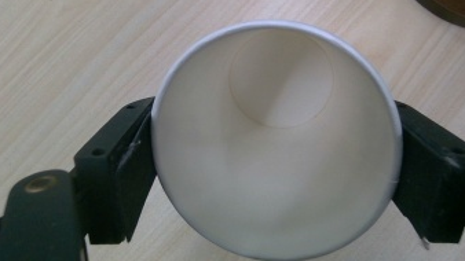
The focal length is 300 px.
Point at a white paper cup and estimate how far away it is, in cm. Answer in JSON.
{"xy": [277, 131], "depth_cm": 12.3}
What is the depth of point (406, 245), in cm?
16.0
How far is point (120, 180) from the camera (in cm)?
6.8
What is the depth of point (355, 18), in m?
0.183
